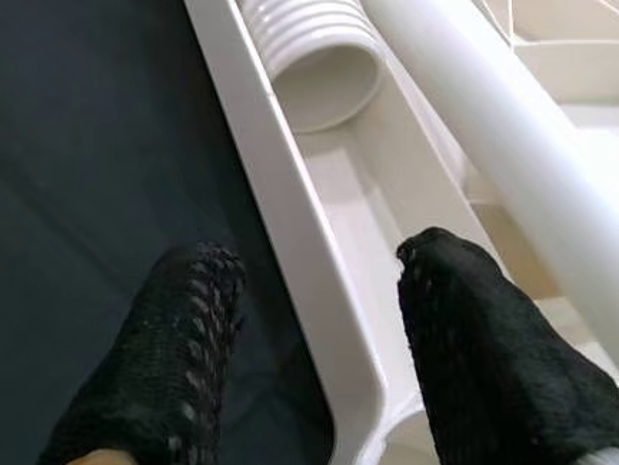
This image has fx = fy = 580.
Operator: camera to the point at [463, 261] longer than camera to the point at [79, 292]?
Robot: No
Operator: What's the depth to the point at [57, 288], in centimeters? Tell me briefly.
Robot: Estimated at 15.9 cm.
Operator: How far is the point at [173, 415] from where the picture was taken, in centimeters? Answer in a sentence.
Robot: The point at [173, 415] sits about 5.9 cm away.
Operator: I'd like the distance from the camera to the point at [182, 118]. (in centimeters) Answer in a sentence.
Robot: The point at [182, 118] sits about 20.8 cm away.
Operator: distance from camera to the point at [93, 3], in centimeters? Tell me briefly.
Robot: Somewhere near 22.6 cm.
